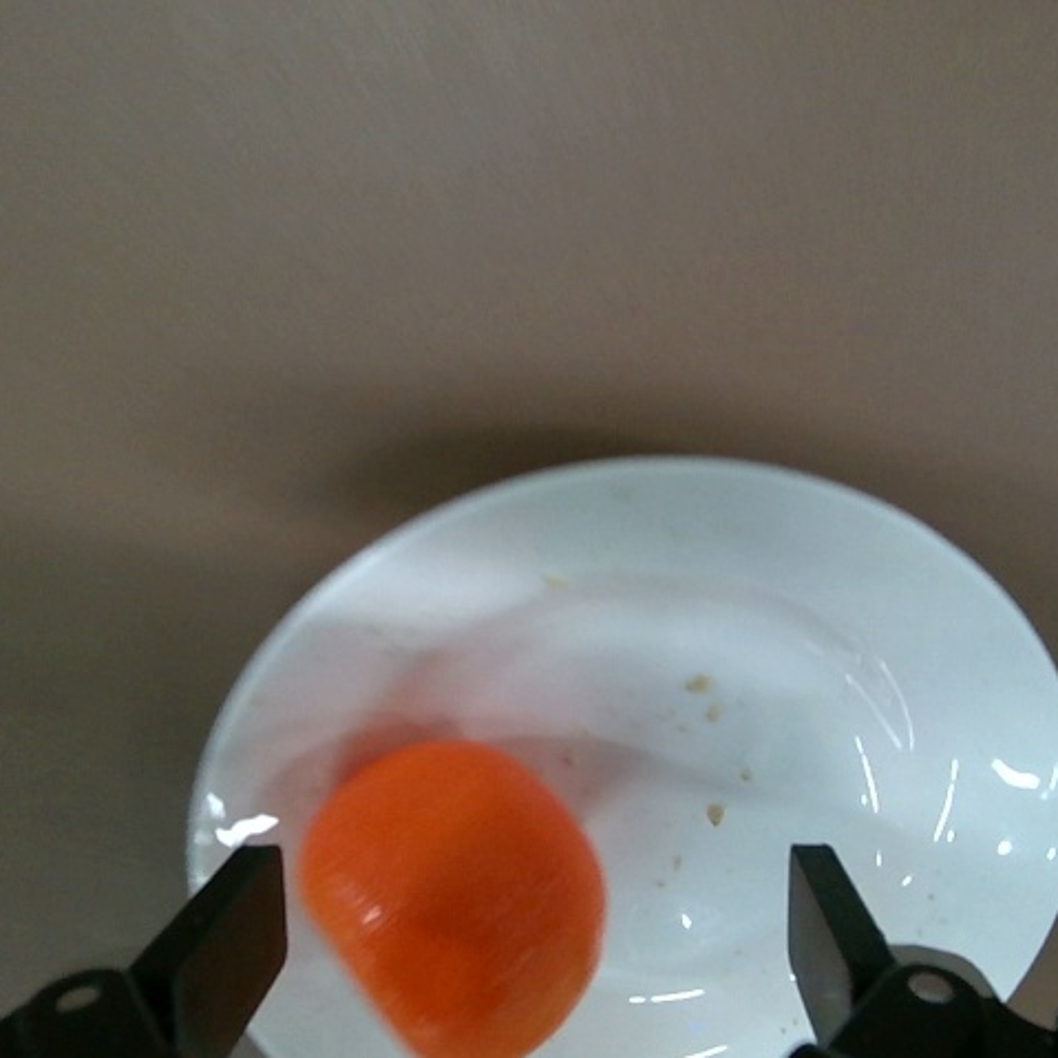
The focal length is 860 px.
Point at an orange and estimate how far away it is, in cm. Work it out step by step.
Position in the image: (453, 897)
Edge pixels: (350, 974), (571, 809)
Size in the image = √((571 − 350)² + (974 − 809)²) = 276 px
Real size ≈ 6.2 cm
Depth = focal length × real size ÷ size in the image = 860 × 6.2 ÷ 276 = 19.3 cm
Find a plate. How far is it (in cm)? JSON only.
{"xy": [763, 597], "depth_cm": 21.8}
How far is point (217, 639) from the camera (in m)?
0.225
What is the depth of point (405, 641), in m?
0.211
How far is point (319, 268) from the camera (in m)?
0.195
